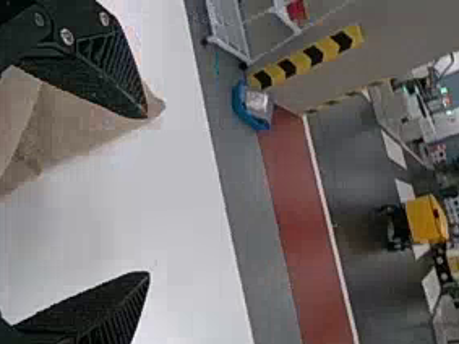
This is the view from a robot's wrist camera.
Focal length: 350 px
For this image, determine the depth of the yellow vehicle at (417, 218). About 4.34 m.
Does the width of the yellow vehicle at (417, 218) exceed 0.6 m? True or false? True.
